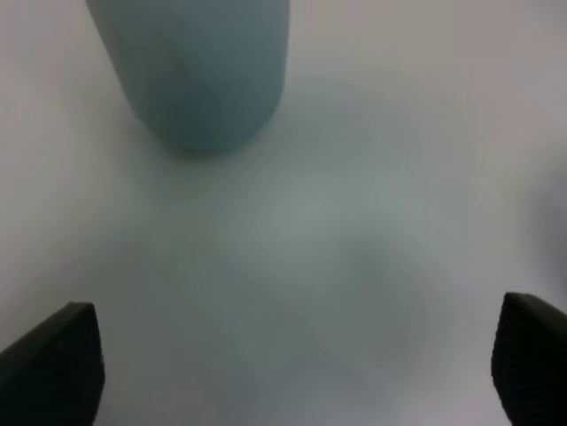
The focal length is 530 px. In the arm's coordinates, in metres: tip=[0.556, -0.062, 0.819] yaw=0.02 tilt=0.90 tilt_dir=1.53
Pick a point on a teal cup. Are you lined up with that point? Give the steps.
Teal cup: pixel (200, 71)
Where the gripper would land if lowered straight down: (281, 407)
Error right in the image ≈ -0.029 m
Error up in the image ≈ 0.096 m
Image right, in the arm's axes = (cos(yaw), sin(yaw)) = (cos(0.02), sin(0.02)) = (1.000, 0.020)
Image up, in the arm's axes = (-sin(yaw), cos(yaw)) = (-0.020, 1.000)
Move = error right × image right + error up × image up = -0.029 × (1.000, 0.020) + 0.096 × (-0.020, 1.000) = (-0.031, 0.095) m
New position = tip + move = (0.556, -0.062) + (-0.031, 0.095) = (0.525, 0.033) m
Length of the move = √((-0.031)² + 0.095²) = 0.100 m
Lined up (within 0.02 m)? 0.100 ≥ 0.02, so no
